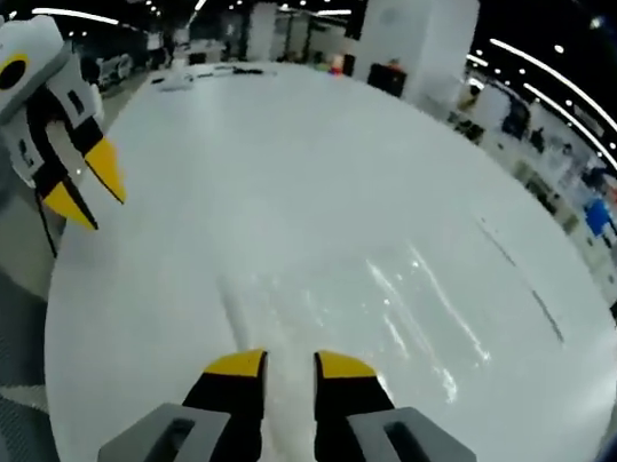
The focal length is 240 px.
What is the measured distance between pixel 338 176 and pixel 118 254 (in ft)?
0.892

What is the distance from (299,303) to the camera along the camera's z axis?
0.603 ft

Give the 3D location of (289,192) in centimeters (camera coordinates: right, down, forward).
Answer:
(-2.2, -4.4, 27.1)

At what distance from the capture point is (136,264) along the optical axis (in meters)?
0.176

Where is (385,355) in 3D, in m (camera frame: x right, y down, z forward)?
(0.061, 0.096, 0.163)

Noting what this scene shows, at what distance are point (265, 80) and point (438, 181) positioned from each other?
566mm

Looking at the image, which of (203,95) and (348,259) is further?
(203,95)

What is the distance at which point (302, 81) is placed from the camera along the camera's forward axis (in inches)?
25.43

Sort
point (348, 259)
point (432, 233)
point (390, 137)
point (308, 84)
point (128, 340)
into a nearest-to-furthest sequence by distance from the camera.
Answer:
1. point (128, 340)
2. point (348, 259)
3. point (432, 233)
4. point (390, 137)
5. point (308, 84)

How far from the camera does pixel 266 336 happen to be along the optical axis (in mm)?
162

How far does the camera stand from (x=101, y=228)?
19.1 cm

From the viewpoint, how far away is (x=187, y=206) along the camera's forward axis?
0.233 m

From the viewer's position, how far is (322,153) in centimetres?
34.1

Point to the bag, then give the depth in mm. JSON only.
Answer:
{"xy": [401, 308], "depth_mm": 193}

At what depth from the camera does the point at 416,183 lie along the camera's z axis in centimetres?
33.1

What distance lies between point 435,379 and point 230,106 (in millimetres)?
542

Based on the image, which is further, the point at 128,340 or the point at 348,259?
the point at 348,259

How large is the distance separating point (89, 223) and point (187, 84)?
1.937 feet
